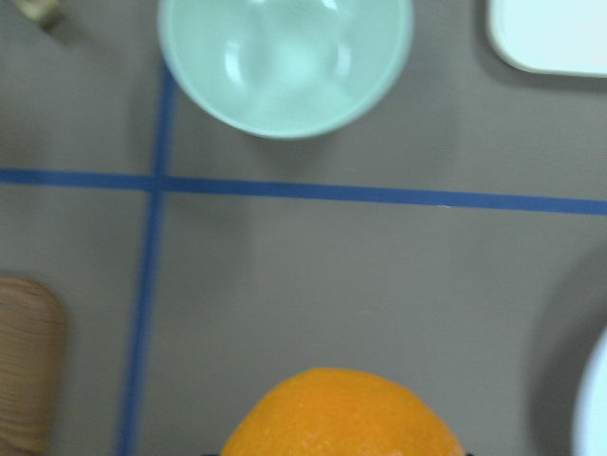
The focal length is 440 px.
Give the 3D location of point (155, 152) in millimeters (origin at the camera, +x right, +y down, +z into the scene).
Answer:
(-96, -50, 286)

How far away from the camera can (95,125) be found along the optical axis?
0.285 metres

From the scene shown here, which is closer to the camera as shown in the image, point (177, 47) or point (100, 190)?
point (177, 47)

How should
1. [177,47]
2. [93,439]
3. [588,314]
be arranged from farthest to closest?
[588,314] > [93,439] > [177,47]

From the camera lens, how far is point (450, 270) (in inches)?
11.62

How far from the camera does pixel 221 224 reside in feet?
0.938

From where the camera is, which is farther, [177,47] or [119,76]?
[119,76]

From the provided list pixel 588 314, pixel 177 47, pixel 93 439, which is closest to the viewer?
pixel 177 47

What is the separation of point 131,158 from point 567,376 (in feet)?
1.048

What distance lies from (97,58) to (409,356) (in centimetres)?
28.3

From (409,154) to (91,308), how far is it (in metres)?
0.228

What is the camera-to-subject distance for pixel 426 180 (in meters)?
0.297

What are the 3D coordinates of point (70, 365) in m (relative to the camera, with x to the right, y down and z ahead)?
(-0.144, 0.084, 0.271)

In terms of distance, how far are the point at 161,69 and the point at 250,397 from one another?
8.66 inches

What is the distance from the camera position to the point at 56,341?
0.864 feet

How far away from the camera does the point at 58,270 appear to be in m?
0.277

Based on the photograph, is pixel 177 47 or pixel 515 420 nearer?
pixel 177 47

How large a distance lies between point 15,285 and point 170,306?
93 millimetres

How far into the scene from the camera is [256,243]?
0.952ft

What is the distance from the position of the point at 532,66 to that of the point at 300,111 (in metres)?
0.163

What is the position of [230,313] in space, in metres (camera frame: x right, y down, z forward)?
(-0.047, 0.054, 0.284)

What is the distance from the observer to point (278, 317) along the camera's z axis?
0.944 ft

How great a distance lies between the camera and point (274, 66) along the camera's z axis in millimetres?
282
